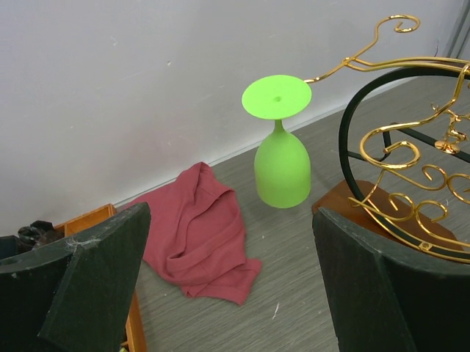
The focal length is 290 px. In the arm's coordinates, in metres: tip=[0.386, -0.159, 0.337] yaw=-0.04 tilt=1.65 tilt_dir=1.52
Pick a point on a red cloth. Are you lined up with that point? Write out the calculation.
Red cloth: at (194, 249)
Going straight down, the gripper lands: below the picture
Error right in the picture ≈ -0.106 m
Error up in the picture ≈ 0.136 m
Picture right, in the arm's axes = (cos(yaw), sin(yaw)) = (cos(-0.04), sin(-0.04)) = (0.999, -0.040)
Picture up, in the arm's axes = (-sin(yaw), cos(yaw)) = (0.040, 0.999)
Move = error right * picture right + error up * picture up = -0.106 * (0.999, -0.040) + 0.136 * (0.040, 0.999) = (-0.100, 0.140) m
Goal = tip + move = (0.386, -0.159) + (-0.100, 0.140) = (0.286, -0.019) m
Length of the move = sqrt((-0.100)^2 + 0.140^2) = 0.172 m
Lined up (within 0.02 m)? 0.172 >= 0.02, so no
